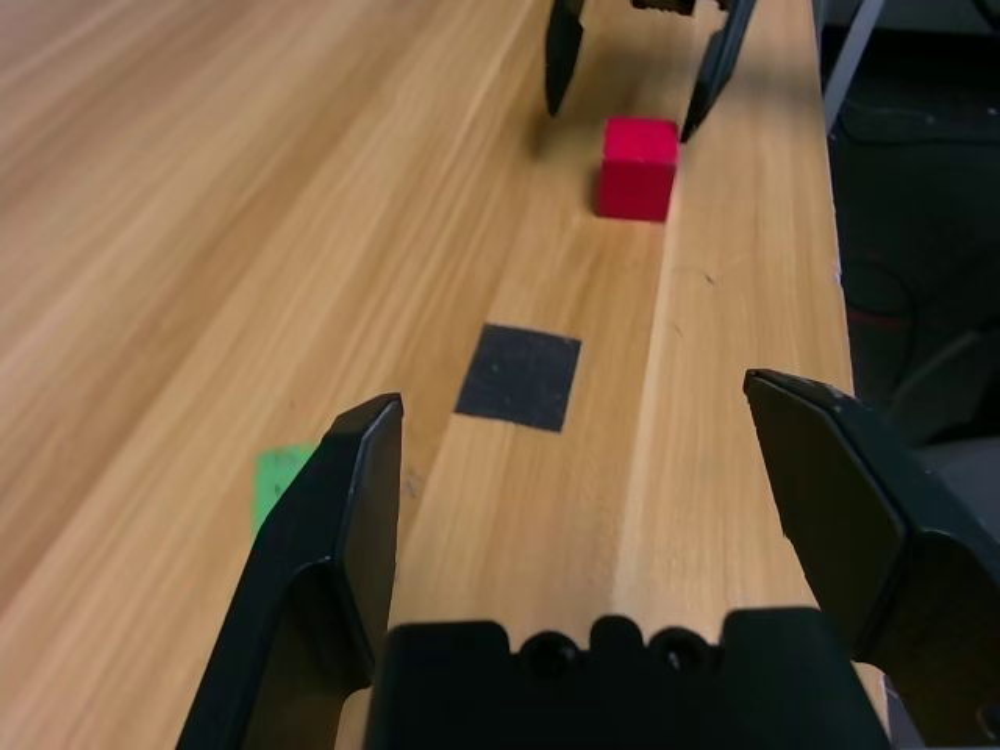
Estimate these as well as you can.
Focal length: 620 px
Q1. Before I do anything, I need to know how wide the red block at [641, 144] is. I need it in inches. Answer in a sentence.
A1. A grasp on the red block at [641, 144] requires a jaw opening of about 1.5 inches.

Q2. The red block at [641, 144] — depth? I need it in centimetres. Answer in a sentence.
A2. Along the camera's viewing axis, the red block at [641, 144] is 32.7 centimetres out.

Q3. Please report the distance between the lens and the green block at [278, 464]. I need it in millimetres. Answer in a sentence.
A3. The estimated depth of the green block at [278, 464] from the camera is 214 millimetres.

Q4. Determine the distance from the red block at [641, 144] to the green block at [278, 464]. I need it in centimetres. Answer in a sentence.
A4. The estimated distance from the green block at [278, 464] to the red block at [641, 144] is 24.4 centimetres.

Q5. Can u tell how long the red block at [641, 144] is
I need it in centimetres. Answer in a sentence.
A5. Along its longest axis, the red block at [641, 144] measures 5.3 centimetres.

